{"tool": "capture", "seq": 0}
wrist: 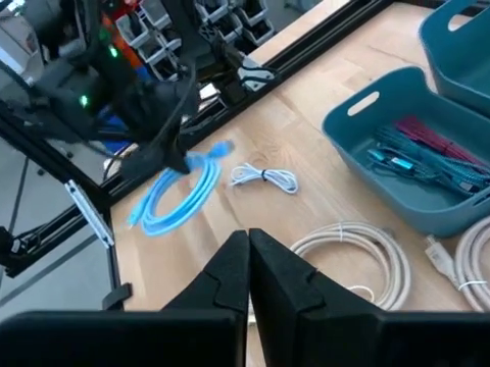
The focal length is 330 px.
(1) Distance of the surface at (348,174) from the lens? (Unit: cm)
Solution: 48.4
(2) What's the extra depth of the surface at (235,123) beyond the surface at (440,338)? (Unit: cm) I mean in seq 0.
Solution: 64.7
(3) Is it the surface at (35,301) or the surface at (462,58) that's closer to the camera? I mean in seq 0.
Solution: surface at (462,58)
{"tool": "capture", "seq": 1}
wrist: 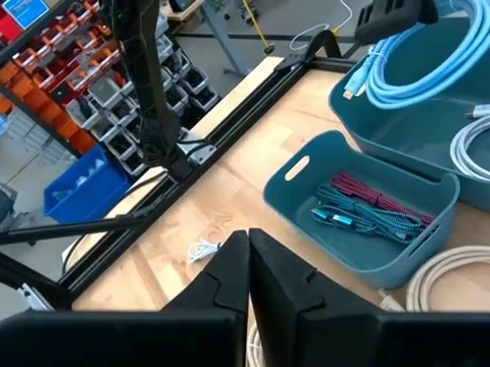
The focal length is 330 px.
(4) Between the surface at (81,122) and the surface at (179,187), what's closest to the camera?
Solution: surface at (179,187)
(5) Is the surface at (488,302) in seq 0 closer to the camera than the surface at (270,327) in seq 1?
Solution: no
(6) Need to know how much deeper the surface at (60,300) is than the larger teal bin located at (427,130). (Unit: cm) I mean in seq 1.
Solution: 13.7
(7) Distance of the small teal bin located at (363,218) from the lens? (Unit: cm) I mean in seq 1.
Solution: 44.0
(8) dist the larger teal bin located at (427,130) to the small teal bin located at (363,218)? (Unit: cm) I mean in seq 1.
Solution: 17.0
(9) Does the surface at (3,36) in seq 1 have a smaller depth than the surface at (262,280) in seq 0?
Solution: no
